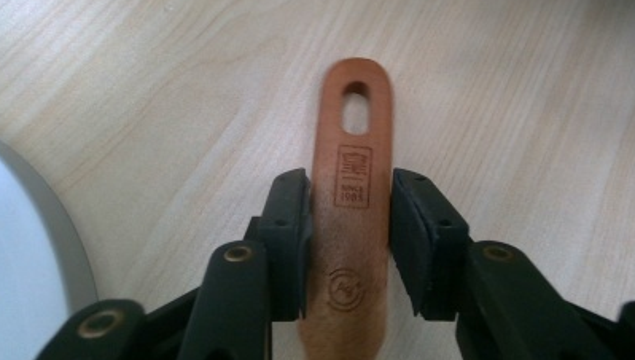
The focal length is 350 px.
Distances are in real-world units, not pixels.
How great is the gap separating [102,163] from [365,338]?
0.102m

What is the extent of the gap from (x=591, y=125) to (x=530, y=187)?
34mm

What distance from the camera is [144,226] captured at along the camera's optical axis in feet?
0.368

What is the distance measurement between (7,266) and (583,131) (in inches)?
7.44

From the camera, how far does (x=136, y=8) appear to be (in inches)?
5.25

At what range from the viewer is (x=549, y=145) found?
4.72 inches

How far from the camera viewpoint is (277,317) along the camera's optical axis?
0.074 meters

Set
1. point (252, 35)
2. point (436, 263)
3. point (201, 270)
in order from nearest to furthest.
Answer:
point (436, 263) → point (201, 270) → point (252, 35)

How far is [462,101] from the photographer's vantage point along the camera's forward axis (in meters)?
0.124

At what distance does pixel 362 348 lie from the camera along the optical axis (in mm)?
84

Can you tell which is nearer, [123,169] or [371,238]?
[371,238]

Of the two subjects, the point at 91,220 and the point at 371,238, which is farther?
the point at 91,220

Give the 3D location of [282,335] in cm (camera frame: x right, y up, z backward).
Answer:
(-1.0, -4.3, -9.5)

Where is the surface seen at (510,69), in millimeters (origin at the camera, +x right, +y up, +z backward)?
(72, 41, -127)

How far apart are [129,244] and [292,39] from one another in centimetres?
9.2

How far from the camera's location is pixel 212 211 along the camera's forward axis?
0.373 ft

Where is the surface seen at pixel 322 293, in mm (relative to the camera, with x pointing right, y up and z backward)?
(1, -28, -86)

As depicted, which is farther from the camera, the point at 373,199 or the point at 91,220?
the point at 91,220

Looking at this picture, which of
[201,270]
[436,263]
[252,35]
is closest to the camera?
[436,263]

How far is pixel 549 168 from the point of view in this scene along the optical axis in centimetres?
11.8

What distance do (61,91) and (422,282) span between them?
13.7 cm

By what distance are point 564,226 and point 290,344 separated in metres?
0.095

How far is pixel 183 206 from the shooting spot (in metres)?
0.114
